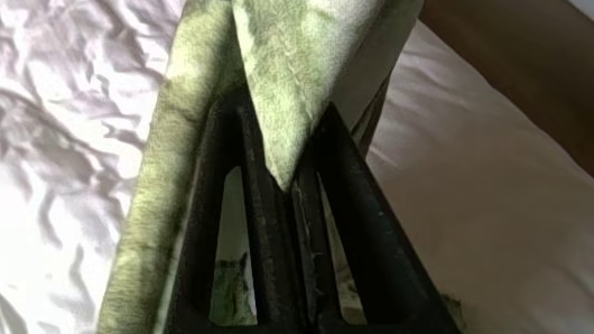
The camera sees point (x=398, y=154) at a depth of 752 mm.
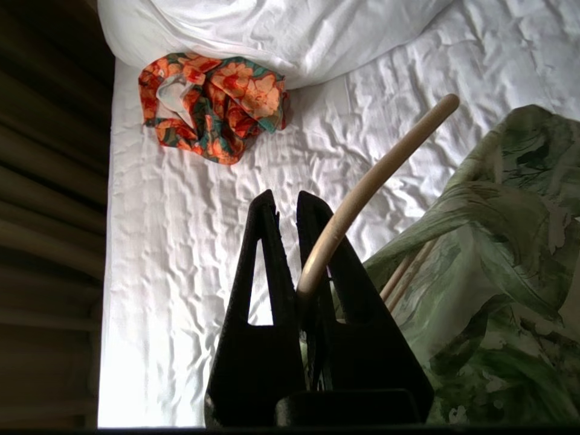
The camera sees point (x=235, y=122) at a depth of 839 mm.
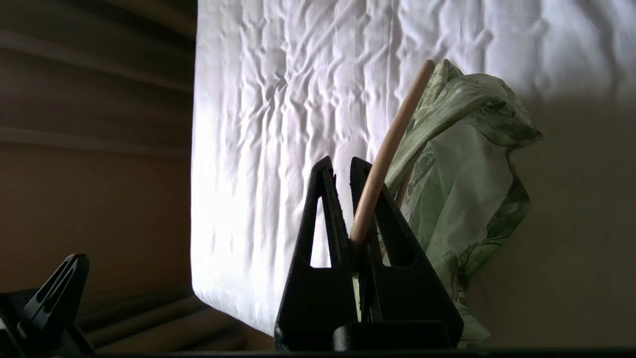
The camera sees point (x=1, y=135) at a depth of 1206 mm.
